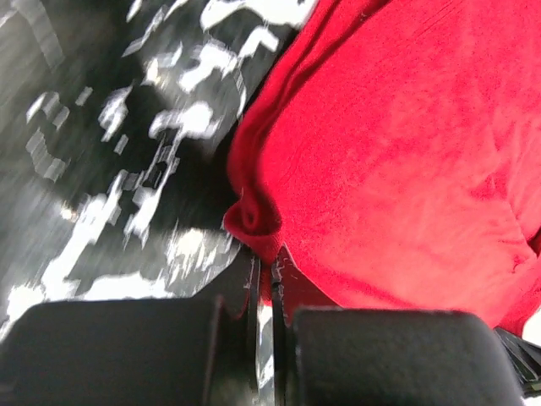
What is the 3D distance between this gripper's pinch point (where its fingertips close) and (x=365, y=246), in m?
0.087

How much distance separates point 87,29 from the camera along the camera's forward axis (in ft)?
0.295

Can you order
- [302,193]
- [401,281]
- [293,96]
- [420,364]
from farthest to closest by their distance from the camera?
[401,281]
[302,193]
[293,96]
[420,364]

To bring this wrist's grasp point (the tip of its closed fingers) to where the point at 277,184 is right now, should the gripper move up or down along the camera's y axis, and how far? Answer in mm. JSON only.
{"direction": "up", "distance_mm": 29}

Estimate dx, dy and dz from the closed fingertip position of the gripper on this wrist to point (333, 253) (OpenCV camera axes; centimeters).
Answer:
(3.8, 0.9, 4.6)

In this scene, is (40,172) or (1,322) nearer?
(1,322)

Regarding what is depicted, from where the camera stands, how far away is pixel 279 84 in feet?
0.409

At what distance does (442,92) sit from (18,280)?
0.691 ft

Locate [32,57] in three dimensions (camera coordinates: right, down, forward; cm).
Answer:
(-6.4, -4.0, 8.7)

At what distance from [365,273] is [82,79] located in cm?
19.6

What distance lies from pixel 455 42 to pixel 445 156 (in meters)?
0.069

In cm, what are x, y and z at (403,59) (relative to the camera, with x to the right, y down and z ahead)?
(6.1, -6.8, 15.1)

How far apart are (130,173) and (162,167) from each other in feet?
0.037

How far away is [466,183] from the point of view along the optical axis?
0.767 feet

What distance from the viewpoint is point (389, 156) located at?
0.180m

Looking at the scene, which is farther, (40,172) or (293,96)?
(293,96)

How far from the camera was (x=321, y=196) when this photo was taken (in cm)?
16.8

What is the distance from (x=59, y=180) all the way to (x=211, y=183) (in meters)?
0.053

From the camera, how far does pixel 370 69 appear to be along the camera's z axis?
0.474ft

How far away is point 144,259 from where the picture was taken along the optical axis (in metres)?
0.137

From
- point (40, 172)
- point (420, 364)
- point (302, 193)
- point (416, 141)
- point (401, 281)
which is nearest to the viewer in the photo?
point (420, 364)

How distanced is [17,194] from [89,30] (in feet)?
0.179

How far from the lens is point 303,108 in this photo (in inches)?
5.33

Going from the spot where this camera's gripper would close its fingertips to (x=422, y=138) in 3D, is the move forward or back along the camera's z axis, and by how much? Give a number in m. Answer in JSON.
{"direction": "forward", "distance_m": 0.037}

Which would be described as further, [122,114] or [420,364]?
[122,114]

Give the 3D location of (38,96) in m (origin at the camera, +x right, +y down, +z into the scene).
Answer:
(-0.066, -0.031, 0.092)

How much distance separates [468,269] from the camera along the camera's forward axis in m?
0.327
